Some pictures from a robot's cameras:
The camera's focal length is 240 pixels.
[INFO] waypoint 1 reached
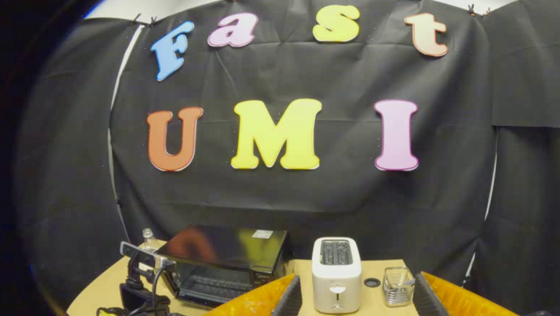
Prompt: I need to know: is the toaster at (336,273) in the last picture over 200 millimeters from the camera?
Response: yes

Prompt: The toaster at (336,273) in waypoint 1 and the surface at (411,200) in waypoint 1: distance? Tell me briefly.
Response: My estimate is 498 millimeters.

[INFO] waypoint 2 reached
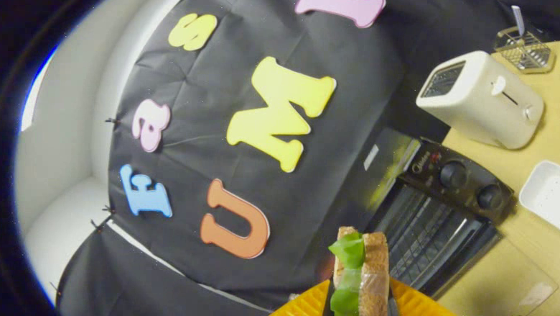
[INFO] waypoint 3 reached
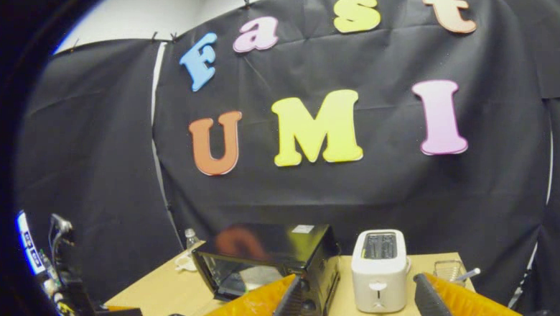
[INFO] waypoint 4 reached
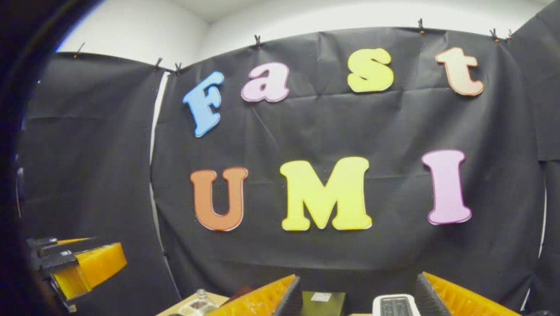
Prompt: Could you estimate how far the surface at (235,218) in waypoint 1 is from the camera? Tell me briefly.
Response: 925 millimeters from the camera.

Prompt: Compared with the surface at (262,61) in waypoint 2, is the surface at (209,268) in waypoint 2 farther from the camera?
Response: yes

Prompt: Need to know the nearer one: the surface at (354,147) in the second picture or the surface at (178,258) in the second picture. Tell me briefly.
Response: Pretty sure it's the surface at (354,147) in the second picture.

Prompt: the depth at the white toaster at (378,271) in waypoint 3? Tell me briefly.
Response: Approximately 374 millimeters.

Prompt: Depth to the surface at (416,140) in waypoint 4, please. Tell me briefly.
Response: I'd say 727 millimeters.

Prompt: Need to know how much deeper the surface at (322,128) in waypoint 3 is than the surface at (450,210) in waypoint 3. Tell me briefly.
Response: Roughly 248 millimeters farther from the camera.

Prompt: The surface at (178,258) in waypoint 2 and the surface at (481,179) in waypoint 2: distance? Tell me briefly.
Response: They're about 1284 millimeters apart.

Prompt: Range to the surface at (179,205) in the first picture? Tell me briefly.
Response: The camera is 988 millimeters from the surface at (179,205) in the first picture.

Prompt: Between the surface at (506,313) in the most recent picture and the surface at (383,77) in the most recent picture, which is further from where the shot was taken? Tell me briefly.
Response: My answer is the surface at (383,77) in the most recent picture.

